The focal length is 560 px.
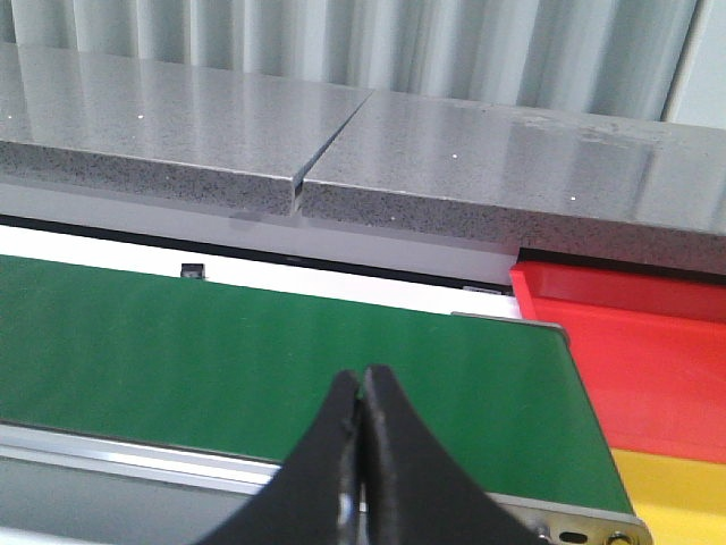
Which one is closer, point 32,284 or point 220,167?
point 32,284

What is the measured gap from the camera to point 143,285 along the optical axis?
0.374 m

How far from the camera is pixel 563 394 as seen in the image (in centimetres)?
31.2

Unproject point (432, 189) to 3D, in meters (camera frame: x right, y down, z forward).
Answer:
(0.071, -0.068, 0.538)

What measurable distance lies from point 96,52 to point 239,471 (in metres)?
1.003

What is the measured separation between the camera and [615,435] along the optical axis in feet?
1.116

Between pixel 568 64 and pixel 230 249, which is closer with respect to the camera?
pixel 230 249

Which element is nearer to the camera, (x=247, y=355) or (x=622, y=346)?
(x=247, y=355)

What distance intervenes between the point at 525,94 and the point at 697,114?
287mm

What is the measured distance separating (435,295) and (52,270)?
0.325 m

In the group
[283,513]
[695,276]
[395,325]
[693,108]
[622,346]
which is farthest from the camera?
[693,108]

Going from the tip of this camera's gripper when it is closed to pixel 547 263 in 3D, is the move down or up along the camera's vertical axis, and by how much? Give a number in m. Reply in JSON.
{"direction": "up", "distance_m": 0.027}

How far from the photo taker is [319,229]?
1.838ft

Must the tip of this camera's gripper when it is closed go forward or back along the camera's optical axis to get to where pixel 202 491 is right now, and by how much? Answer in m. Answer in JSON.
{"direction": "forward", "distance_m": 0.142}

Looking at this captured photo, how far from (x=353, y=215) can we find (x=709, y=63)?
753 millimetres

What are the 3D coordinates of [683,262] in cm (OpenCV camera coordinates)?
(29.1, 0.3, 50.6)

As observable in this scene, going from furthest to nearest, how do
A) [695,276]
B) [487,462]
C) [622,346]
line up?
[695,276] → [622,346] → [487,462]

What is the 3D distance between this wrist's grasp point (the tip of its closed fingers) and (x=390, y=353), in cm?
21.7

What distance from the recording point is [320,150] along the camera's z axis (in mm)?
626

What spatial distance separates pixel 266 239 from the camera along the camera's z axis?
57.6cm

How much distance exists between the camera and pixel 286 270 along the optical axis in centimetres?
56.4

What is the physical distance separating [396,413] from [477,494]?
2.4 centimetres

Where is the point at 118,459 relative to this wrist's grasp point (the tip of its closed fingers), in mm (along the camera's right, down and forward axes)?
(-112, 59, 139)

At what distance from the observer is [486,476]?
0.830 ft

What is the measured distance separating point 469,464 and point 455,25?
33.27 inches

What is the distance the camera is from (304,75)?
3.218ft

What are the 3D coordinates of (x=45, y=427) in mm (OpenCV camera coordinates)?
(-143, 77, 257)
